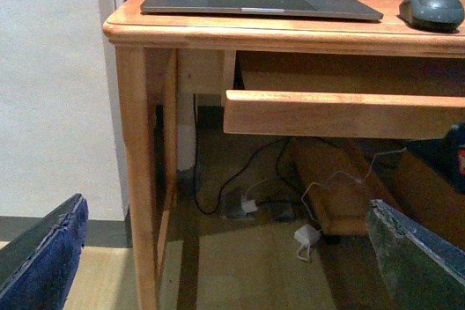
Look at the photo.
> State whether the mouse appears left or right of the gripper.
Looks like right.
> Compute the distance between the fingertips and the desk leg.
That's about 17.5 inches.
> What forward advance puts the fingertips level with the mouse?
13.7 inches ahead.
